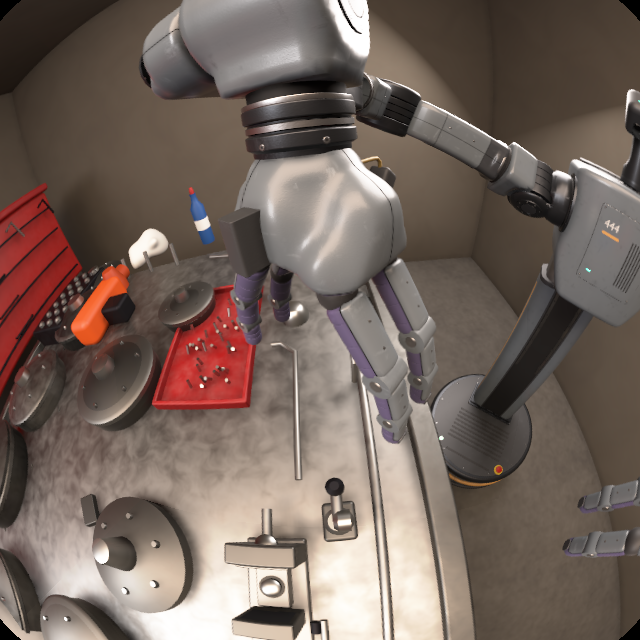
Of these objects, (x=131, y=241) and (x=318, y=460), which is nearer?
(x=318, y=460)

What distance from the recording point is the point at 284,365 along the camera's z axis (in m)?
0.71

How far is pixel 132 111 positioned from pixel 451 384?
287.5 cm

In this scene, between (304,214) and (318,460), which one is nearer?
(304,214)

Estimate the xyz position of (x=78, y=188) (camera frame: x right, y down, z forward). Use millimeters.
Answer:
(-2252, -1226, 1501)

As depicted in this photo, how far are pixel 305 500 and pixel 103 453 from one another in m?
0.62

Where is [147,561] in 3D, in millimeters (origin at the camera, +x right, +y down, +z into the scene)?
(-353, 495, 291)

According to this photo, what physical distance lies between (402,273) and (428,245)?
8.150 feet

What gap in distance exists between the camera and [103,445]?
54.9cm

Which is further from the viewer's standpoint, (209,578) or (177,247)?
(177,247)

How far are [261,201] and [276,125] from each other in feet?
0.12

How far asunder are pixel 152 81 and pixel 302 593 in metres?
0.69

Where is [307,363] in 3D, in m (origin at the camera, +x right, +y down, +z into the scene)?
(-0.034, 0.118, 0.712)

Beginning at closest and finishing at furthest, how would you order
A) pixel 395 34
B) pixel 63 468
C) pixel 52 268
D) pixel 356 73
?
1. pixel 356 73
2. pixel 63 468
3. pixel 395 34
4. pixel 52 268

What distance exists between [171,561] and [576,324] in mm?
1238

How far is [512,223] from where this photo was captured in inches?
64.71

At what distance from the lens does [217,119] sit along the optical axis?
1425 millimetres

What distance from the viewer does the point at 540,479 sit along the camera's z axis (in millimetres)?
929

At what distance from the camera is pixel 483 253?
2.18 metres

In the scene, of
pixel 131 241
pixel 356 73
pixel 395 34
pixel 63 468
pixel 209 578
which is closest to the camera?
pixel 356 73

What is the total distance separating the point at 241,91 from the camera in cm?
8.5

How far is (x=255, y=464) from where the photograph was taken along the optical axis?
0.52 meters

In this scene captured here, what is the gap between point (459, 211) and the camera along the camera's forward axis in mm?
2068
